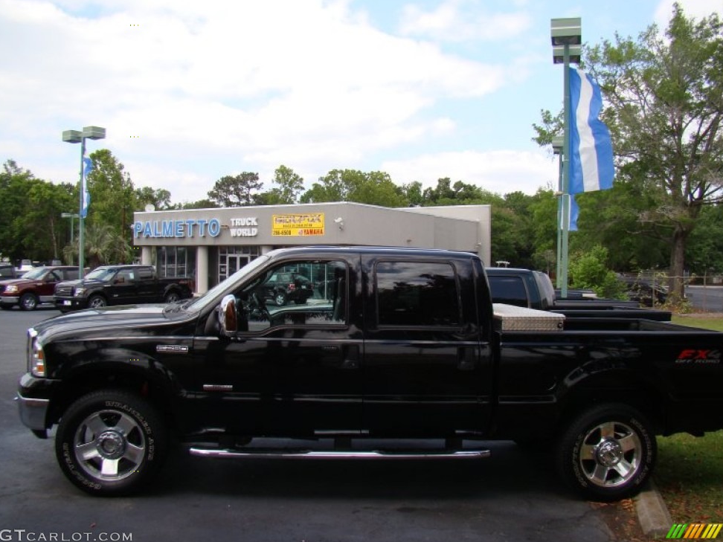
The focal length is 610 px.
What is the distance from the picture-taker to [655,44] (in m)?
34.1

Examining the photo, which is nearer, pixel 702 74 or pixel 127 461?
pixel 127 461

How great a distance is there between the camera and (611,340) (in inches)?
189

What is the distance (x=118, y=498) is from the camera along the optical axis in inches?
186

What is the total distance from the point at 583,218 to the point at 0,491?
39.0 metres

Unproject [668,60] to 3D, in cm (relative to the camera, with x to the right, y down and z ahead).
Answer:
(1671, -1146, 3327)

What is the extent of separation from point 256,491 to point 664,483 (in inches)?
138

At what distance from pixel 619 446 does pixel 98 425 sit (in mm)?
4090

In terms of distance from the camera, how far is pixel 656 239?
1794 inches

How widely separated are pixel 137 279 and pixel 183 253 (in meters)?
16.6

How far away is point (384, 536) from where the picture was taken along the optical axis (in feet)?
13.7

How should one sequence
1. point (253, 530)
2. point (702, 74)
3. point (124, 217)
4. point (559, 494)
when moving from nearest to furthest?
1. point (253, 530)
2. point (559, 494)
3. point (702, 74)
4. point (124, 217)

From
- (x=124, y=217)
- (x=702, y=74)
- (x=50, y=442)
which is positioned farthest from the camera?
(x=124, y=217)

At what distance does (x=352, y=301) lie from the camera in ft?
15.7

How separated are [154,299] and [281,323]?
2051cm

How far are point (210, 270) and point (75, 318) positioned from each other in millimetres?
33395

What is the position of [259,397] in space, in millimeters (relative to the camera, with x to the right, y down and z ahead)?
(-783, 968, 4670)

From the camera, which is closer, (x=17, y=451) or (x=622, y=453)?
(x=622, y=453)

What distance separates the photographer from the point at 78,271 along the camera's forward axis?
25.7 meters

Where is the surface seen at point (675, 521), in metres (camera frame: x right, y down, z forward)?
(2.29, 1.83, 4.45)

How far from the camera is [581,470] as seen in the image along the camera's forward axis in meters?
4.85

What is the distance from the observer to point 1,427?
6667 mm

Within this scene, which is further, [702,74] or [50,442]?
[702,74]
